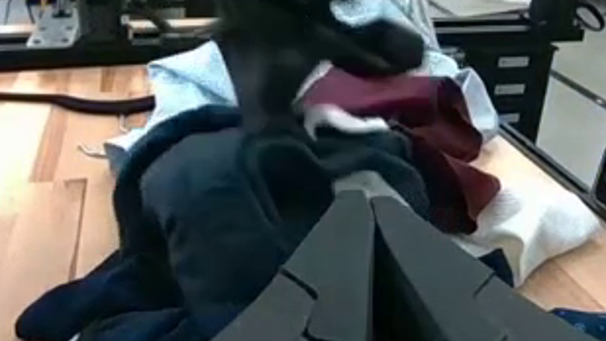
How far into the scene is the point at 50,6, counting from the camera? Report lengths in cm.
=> about 89.0 centimeters
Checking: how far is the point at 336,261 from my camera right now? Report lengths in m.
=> about 0.080 meters
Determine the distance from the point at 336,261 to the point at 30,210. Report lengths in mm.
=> about 470 millimeters
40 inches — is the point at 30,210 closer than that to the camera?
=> yes
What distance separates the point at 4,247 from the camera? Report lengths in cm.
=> about 45.3 centimeters
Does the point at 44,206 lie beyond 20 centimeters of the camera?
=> yes
